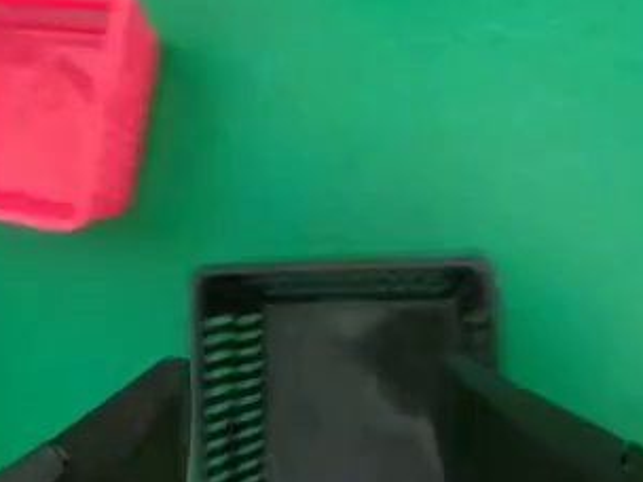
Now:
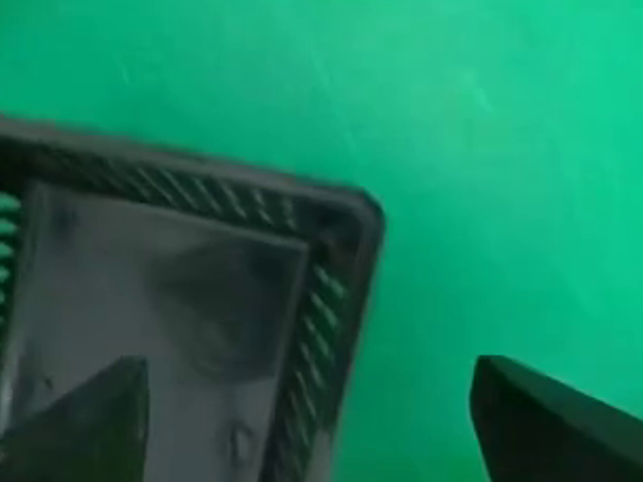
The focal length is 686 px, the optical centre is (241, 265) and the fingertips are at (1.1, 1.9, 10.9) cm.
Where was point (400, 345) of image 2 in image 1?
[535, 354]
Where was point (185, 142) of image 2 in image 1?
[354, 255]
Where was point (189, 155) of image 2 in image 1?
[369, 257]
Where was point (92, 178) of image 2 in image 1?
[302, 291]
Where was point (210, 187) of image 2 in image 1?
[384, 274]
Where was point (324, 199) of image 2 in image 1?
[453, 264]
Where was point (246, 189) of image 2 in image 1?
[402, 272]
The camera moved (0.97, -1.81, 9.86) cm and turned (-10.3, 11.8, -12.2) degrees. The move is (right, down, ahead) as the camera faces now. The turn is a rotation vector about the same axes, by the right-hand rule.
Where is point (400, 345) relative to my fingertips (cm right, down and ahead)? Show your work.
In image 1: (535, 354)
Lens distortion: small
Without the rotation = (535, 354) rotated by (10.3, -11.8, 12.2) degrees = (367, 270)
Disparity in y = 270 - 345 = -75 px
Pixels from centre = 270 - 265 = 5 px
Depth = (focal length * move down - pixels from centre * move ahead) / disparity = (686 * (-1.81) - 5 * 9.86) / (-75) = (-1241.66 - 49.3) / (-75) = -1290.96 / (-75) = 17.2 cm
Right of the camera = (x - centre x) * depth / focal length = (400 - 241) * 17.2 / 686 = 4.0 cm
Down from the camera = (y - centre y) * depth / focal length = (345 - 265) * 17.2 / 686 = 2.0 cm
Offset = (right, down, depth) - fingertips = (4.0, 2.0, 17.2) - (1.1, 1.9, 10.9) = (2.9, 0.1, 6.3) cm
Would the fingertips close on that exact spot? no
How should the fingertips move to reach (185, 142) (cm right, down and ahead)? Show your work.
In image 1: (354, 255)
Lens distortion: small
Without the rotation = (354, 255) rotated by (10.3, -11.8, 12.2) degrees = (226, 141)
Disparity in x = 226 - 185 = 41 px
Pixels from centre = 226 - 241 = -15 px
Depth = (focal length * move right - pixels from centre * move ahead) / disparity = (686 * 0.97 - (-15) * 9.86) / 41 = (665.42 - (-147.9)) / 41 = 813.32 / 41 = 19.8 cm
Right of the camera = (x - centre x) * depth / focal length = (185 - 241) * 19.8 / 686 = -1.6 cm
Down from the camera = (y - centre y) * depth / focal length = (142 - 265) * 19.8 / 686 = -3.6 cm
Offset = (right, down, depth) - fingertips = (-1.6, -3.6, 19.8) - (1.1, 1.9, 10.9) = (-2.7, -5.5, 8.9) cm
Would the fingertips close on that exact spot? no
